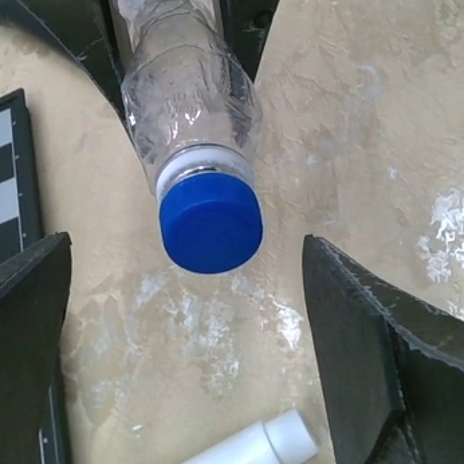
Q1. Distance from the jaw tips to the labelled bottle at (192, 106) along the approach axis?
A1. 5.0 centimetres

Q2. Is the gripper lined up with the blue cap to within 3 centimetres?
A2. Yes

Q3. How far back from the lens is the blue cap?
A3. 14.4 centimetres

